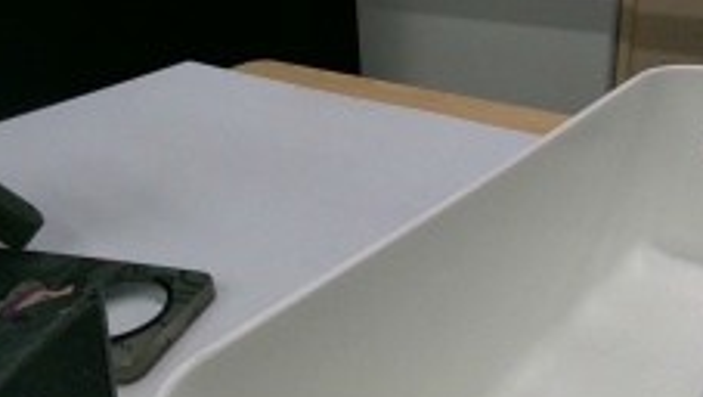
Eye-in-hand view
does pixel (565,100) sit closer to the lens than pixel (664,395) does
no
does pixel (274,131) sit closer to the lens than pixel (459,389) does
no
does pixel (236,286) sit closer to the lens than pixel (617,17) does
yes
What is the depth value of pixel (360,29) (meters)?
1.960
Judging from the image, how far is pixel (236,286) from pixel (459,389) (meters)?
0.152
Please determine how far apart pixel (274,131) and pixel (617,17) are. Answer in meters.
1.159
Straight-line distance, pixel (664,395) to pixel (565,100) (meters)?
1.454
